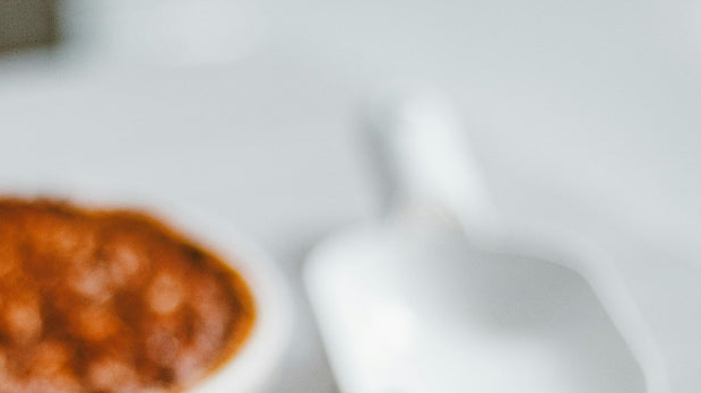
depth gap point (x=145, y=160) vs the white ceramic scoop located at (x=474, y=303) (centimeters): 17
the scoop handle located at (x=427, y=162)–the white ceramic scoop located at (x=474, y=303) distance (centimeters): 9
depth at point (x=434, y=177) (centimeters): 71
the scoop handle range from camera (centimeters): 72
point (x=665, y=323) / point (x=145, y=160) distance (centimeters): 26
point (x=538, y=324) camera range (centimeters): 63
